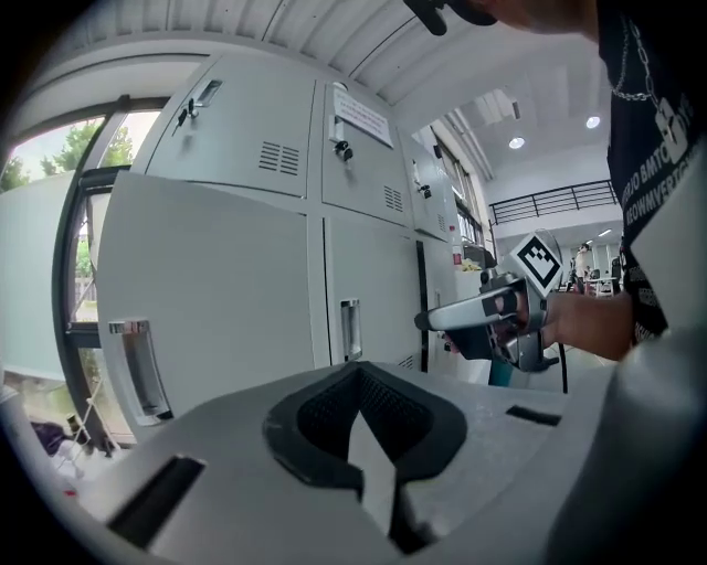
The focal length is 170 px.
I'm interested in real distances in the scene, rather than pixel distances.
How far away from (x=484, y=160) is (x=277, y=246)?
20.871 ft

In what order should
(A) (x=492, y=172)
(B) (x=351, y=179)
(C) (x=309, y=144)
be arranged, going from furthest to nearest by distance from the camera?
(A) (x=492, y=172), (B) (x=351, y=179), (C) (x=309, y=144)

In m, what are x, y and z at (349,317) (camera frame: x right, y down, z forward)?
(-0.009, 0.065, 0.298)

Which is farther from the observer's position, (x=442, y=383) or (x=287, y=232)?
(x=287, y=232)

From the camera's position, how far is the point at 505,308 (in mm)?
147

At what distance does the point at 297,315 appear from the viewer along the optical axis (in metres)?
0.24

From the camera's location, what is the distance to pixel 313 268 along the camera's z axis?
267mm

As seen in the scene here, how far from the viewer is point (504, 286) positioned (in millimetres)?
151

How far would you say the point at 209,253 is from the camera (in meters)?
0.15

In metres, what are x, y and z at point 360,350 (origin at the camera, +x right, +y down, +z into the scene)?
(0.011, 0.133, 0.308)

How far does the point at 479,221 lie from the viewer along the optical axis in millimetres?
3966

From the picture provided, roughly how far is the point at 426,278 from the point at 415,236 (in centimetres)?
12.6

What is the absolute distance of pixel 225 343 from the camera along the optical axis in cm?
15.6

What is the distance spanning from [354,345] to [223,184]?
1.124 feet

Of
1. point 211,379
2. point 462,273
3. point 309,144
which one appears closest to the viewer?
point 211,379

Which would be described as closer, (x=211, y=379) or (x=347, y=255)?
(x=211, y=379)

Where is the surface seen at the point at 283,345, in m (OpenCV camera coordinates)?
(-0.101, 0.091, 0.218)

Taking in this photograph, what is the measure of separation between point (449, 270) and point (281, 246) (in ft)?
1.83

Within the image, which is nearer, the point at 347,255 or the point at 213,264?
the point at 213,264

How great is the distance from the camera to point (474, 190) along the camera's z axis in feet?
13.36

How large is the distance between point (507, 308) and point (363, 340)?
24.2cm

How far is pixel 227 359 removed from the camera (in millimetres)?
154

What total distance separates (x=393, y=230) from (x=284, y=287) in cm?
29.8
